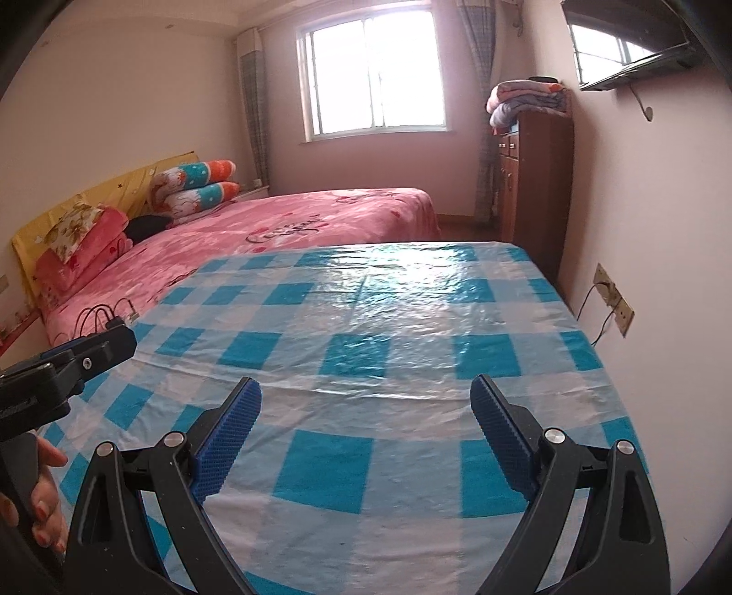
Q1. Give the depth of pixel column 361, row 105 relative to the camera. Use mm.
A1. Depth: 2252 millimetres.

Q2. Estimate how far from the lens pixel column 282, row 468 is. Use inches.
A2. It's roughly 6.1 inches from the lens.

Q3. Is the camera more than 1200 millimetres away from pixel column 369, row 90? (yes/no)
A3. Yes

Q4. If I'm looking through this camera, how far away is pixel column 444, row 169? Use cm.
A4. Pixel column 444, row 169 sits about 224.8 centimetres away.

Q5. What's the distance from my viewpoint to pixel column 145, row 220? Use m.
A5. 1.473 metres.

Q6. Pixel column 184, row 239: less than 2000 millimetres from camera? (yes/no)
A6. Yes

